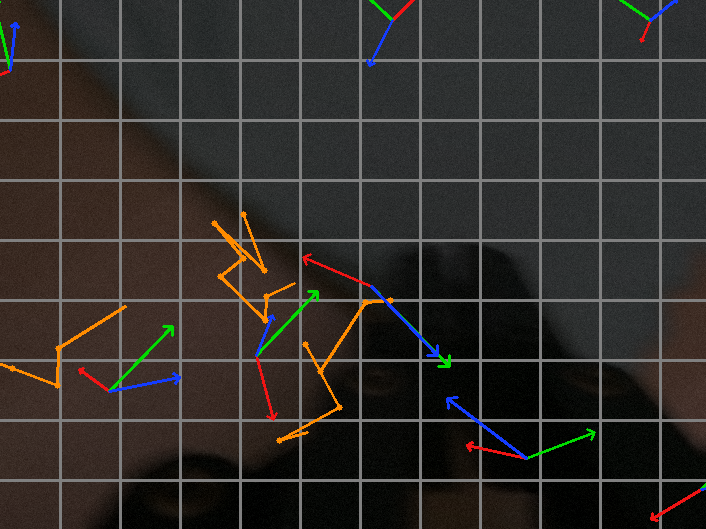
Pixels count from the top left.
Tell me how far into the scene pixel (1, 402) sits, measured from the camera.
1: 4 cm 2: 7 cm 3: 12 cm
3
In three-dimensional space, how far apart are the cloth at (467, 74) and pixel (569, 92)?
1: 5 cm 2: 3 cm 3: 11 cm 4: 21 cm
2
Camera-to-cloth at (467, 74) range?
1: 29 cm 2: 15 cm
2
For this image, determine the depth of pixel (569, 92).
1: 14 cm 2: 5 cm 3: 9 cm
1
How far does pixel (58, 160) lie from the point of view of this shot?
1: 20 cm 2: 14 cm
2
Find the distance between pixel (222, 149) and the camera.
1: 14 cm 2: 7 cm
1
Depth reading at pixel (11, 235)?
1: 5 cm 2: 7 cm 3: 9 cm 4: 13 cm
4
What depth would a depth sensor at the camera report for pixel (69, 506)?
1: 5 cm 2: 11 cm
2
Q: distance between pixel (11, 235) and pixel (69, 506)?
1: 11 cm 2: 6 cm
2
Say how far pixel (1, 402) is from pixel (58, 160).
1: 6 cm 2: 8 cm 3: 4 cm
1
